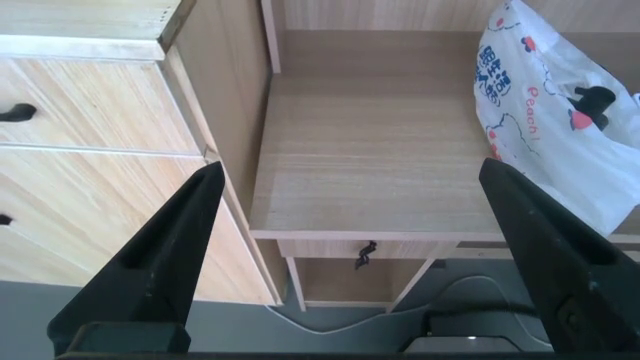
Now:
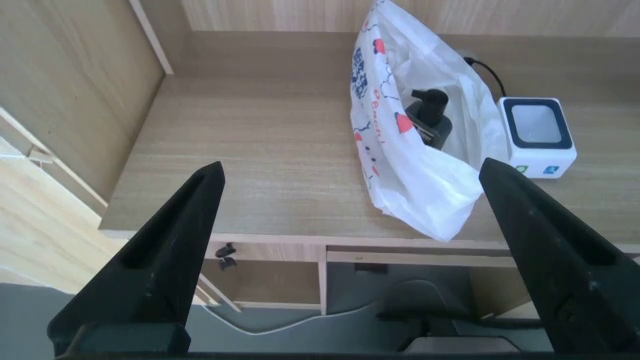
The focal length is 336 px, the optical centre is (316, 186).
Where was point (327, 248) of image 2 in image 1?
[459, 244]
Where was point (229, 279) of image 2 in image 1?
[303, 279]
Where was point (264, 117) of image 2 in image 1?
[384, 115]
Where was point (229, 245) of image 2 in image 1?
[373, 243]
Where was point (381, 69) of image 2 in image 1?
[539, 67]
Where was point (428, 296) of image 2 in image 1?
[489, 292]
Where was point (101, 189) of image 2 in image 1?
[238, 189]
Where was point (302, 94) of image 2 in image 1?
[415, 92]
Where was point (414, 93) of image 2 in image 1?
[577, 90]
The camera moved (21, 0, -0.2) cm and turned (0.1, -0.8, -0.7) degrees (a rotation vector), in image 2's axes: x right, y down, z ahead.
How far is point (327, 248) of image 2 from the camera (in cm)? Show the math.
Match in image 1: (459, 244)
Lens distortion: small
Without the rotation = (459, 244) rotated by (-0.1, 0.8, 0.7) degrees = (464, 247)
Shift in x = 464 - 327 = 137 px
Pixels from centre = 464 - 316 = 148 px
Depth = (focal length * move right - pixels from centre * move ahead) / shift = (336 * 21 - 148 * (-0.2)) / 137 = (7056 - (-29.6)) / 137 = 7085.6 / 137 = 51.7 cm
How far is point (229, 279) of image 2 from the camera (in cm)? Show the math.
Match in image 1: (303, 279)
Lens distortion: small
Without the rotation = (303, 279) rotated by (-0.1, 0.8, 0.7) degrees = (307, 279)
Shift in x = 307 - 229 = 78 px
Pixels from centre = 307 - 316 = -9 px
Depth = (focal length * move right - pixels from centre * move ahead) / shift = (336 * 21 - (-9) * (-0.2)) / 78 = (7056 - 1.8) / 78 = 7054.2 / 78 = 90.4 cm
